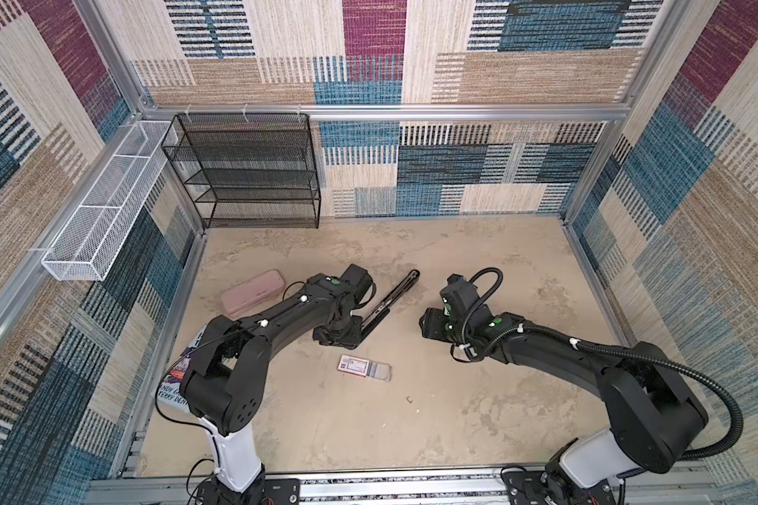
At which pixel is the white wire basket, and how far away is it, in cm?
(89, 244), 71.8 cm
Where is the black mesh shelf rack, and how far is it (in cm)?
(240, 170), 112.5 cm
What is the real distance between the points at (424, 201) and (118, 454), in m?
1.031
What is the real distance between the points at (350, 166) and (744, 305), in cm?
92.3
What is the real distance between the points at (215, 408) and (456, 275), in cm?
56.1
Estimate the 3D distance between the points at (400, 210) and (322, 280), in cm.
63.1
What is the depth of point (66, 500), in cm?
70.5
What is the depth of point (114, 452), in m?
0.841
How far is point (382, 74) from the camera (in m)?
0.921
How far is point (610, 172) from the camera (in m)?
1.082
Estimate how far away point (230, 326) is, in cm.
50.6
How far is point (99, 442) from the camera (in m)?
0.795
